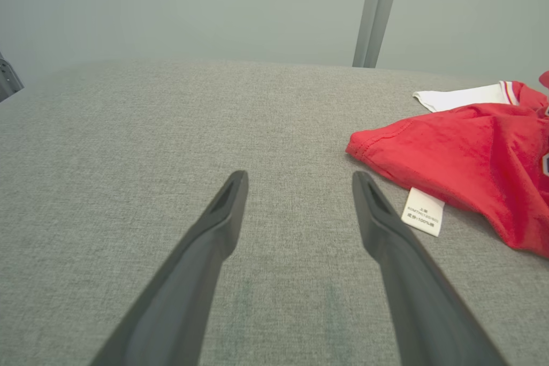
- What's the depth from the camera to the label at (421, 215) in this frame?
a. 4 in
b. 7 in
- b
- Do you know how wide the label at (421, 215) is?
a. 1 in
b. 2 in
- a
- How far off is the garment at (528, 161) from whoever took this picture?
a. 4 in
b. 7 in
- b
